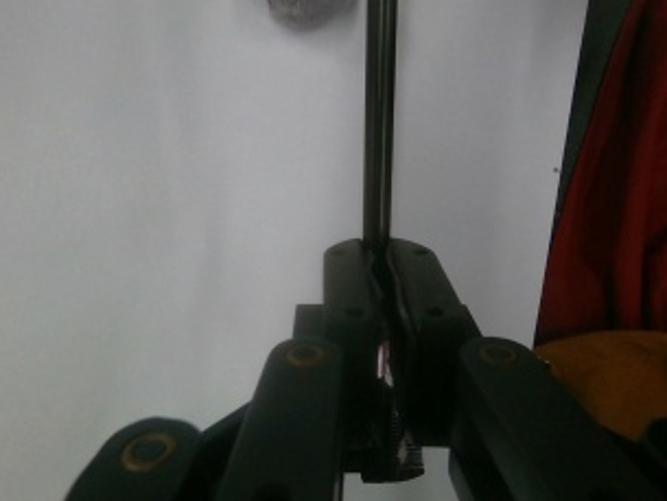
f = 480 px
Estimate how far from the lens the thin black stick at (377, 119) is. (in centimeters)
10.6

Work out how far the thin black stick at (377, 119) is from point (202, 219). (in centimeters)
9.6

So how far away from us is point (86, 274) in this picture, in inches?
6.8

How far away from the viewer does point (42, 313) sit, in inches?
6.7

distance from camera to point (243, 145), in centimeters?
18.3

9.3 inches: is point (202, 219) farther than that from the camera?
no

